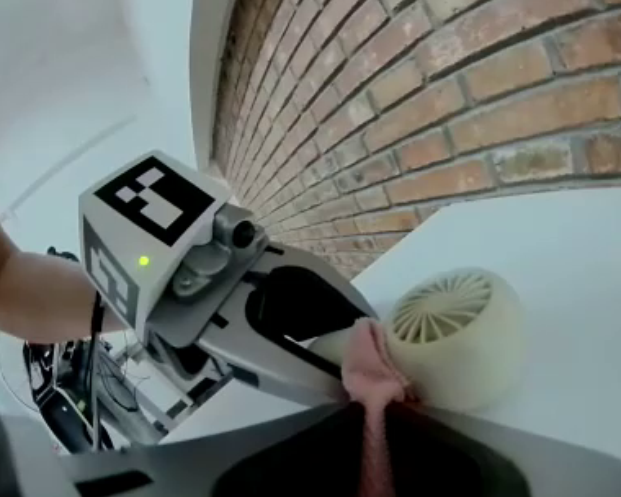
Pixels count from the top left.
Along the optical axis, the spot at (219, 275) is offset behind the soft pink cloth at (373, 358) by 4.4 cm.
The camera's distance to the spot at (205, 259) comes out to 14.4 cm.
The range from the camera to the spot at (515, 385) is 7.9 cm.
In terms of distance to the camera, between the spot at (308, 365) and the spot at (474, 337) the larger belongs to the spot at (308, 365).
